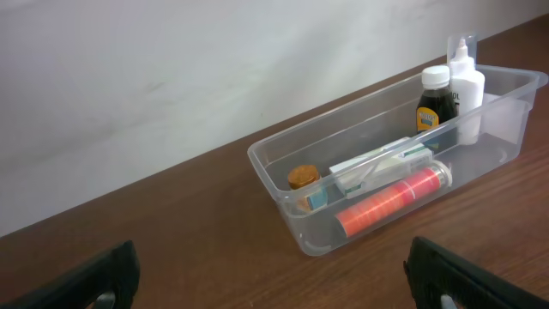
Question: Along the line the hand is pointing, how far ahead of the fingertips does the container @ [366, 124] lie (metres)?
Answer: The axial distance from the jaws to the container @ [366, 124] is 0.302 metres.

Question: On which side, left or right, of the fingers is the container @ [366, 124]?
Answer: Relative to the gripper, the container @ [366, 124] is on the right.

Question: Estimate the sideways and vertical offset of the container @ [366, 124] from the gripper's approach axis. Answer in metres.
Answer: The in-plane displacement from the gripper axis to the container @ [366, 124] amounts to 0.130 metres right and 0.061 metres down.

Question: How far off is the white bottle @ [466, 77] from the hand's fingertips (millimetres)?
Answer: The gap between the jaw tips and the white bottle @ [466, 77] is about 368 millimetres.

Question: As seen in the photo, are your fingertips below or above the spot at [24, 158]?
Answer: In the photo, the fingertips are below the spot at [24, 158].

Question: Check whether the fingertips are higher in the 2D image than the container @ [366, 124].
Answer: No.

